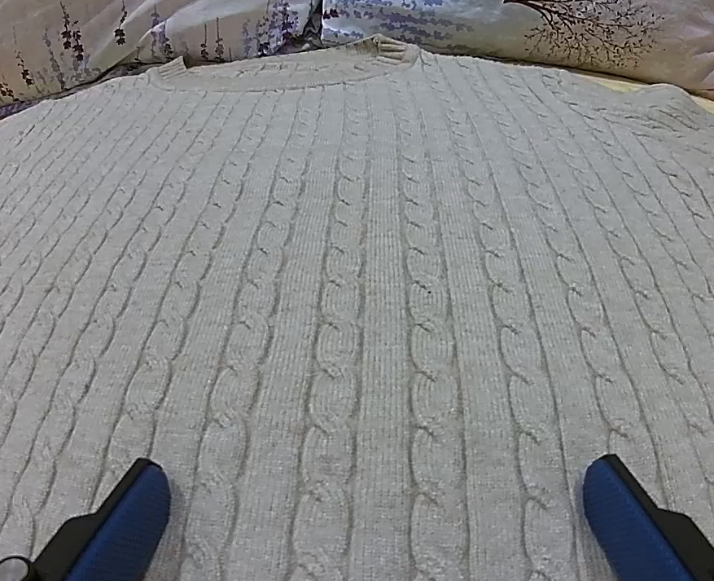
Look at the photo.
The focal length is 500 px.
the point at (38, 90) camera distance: 0.404 m
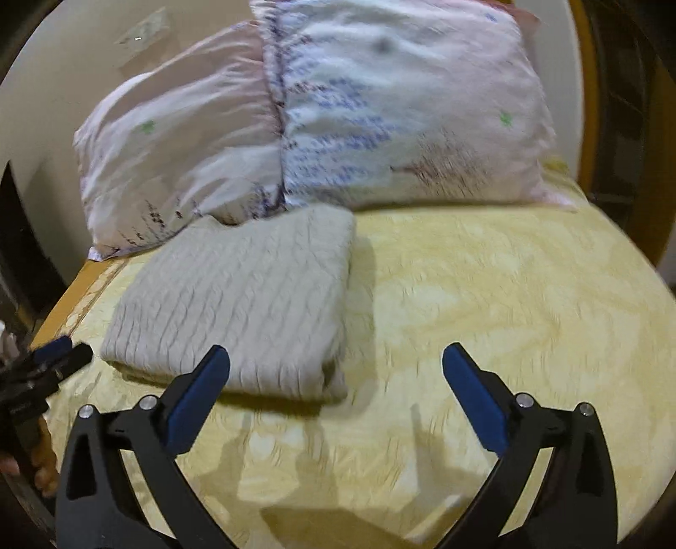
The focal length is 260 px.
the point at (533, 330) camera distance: 0.164 m
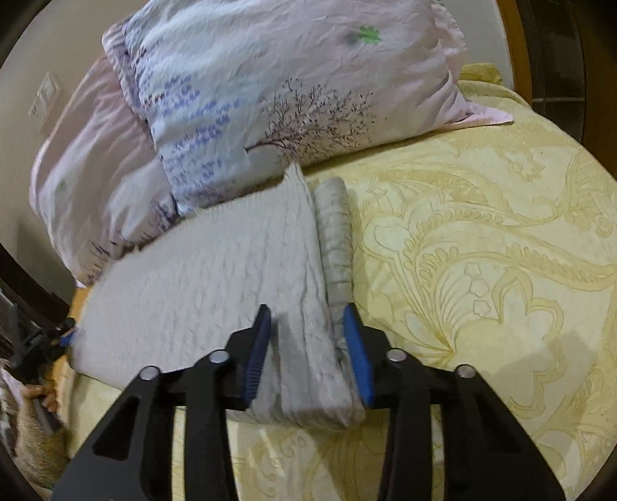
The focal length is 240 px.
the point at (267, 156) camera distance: 0.247 m
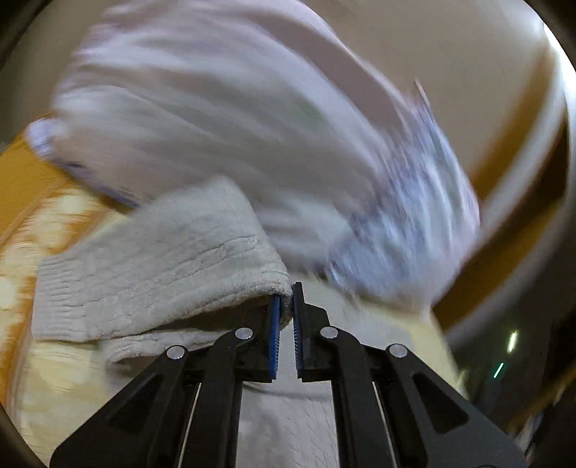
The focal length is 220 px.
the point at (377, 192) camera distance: 0.355 m
